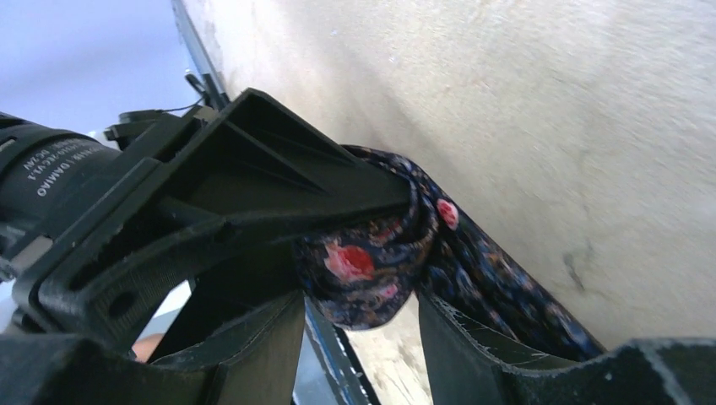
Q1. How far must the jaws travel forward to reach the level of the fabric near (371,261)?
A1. 6 millimeters

